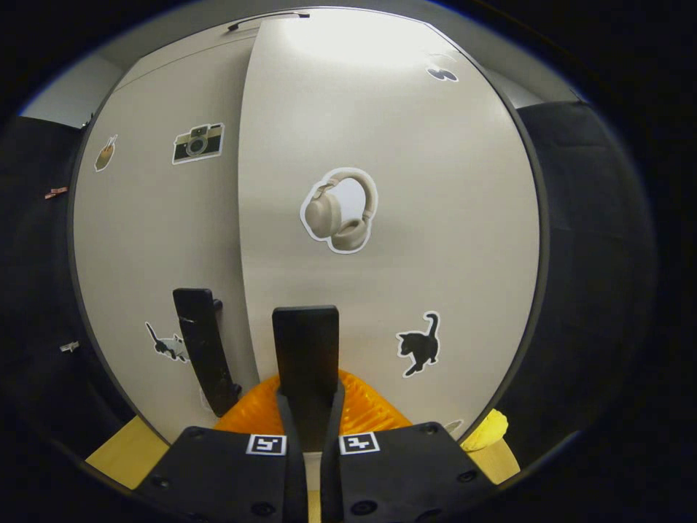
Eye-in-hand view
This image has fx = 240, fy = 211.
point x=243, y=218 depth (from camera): 5 in
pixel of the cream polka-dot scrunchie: no cream polka-dot scrunchie in view
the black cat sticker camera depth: 6 in
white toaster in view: no
